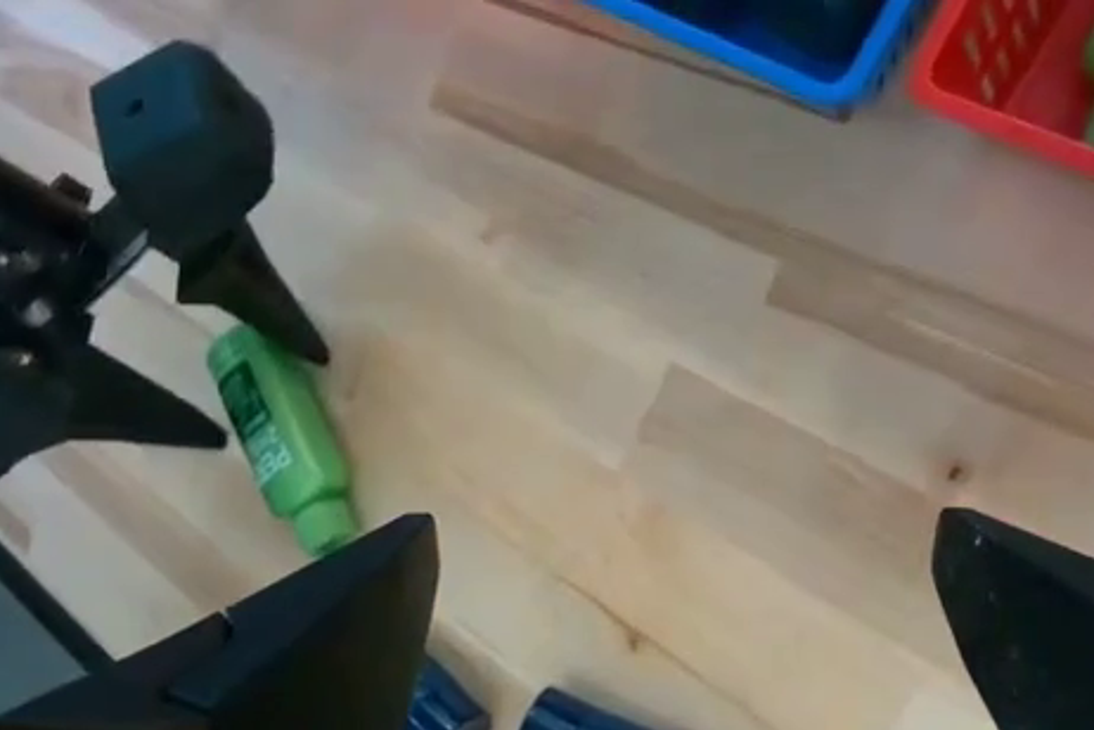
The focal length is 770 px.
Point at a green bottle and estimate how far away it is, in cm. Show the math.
Pixel: (268, 392)
Opposite edges: (247, 454), (328, 420)
Span in the image = sqrt((328 - 247)^2 + (454 - 420)^2) = 88 px
True span ≈ 3.5 cm
Distance = focal length * true span / span in the image = 770 * 3.5 / 88 = 30.6 cm
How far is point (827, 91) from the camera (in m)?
0.175
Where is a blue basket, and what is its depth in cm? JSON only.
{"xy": [768, 62], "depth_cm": 18.0}
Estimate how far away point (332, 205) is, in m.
0.319
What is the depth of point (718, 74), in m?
0.246
